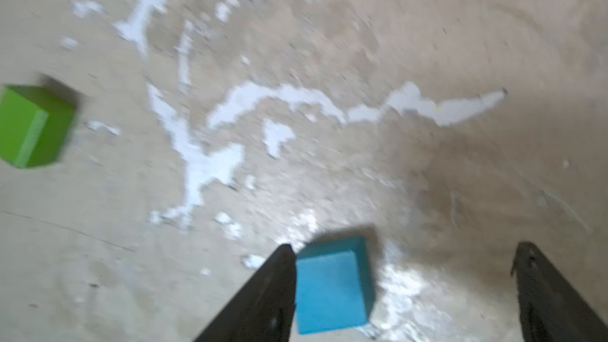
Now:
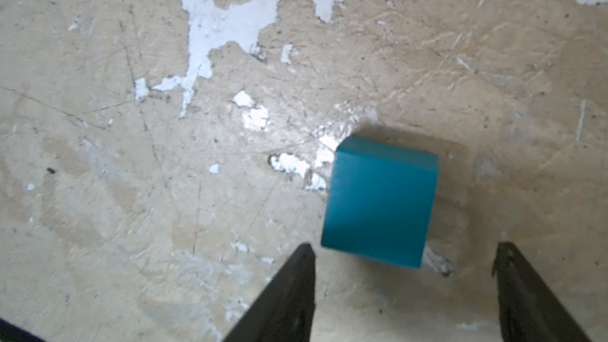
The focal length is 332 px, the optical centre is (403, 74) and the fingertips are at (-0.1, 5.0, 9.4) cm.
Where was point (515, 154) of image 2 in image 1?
[411, 237]
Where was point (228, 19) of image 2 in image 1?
[211, 162]
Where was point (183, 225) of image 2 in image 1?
[185, 318]
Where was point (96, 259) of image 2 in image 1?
out of view
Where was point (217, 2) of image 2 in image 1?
[204, 152]
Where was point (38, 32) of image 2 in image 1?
[87, 186]
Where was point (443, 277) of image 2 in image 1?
[372, 340]
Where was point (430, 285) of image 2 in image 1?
out of view
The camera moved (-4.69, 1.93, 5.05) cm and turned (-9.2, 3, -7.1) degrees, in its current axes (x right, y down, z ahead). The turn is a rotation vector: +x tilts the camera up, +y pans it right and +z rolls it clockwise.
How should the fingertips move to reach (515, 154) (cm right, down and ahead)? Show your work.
In image 1: (411, 237)
Lens distortion: small
Corrected for the turn = (411, 237) rotated by (9.2, -3, 7.1) degrees = (378, 174)
Disparity in x = 378 - 515 = -137 px
Pixels from centre = 378 - 403 = -25 px
Depth = (focal length * move right - pixels from centre * move ahead) / disparity = (332 * (-4.69) - (-25) * 5.05) / (-137) = (-1557.08 - (-126.25)) / (-137) = -1430.83 / (-137) = 10.4 cm
Right of the camera ≈ 3.5 cm
Down from the camera ≈ 2.3 cm
From the fingertips = (right, down, depth) - fingertips = (3.5, 2.3, 10.4) - (-0.1, 5.0, 9.4) = (3.6, -2.7, 1.0) cm
Would closing now pinch that exact spot? no
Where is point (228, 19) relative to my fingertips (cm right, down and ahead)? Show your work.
In image 1: (211, 162)
Lens distortion: small, but non-square pixels can throw off triangulation
Depth ≈ 11.0 cm
Right of the camera = (x - centre x) * depth / focal length = (228 - 403) * 11.0 / 332 = -5.8 cm
Down from the camera = (y - centre y) * depth / focal length = (19 - 74) * 11.0 / 332 = -1.8 cm
From the fingertips = (right, down, depth) - fingertips = (-5.8, -1.8, 11.0) - (-0.1, 5.0, 9.4) = (-5.7, -6.8, 1.6) cm
Would closing now pinch that exact spot? no
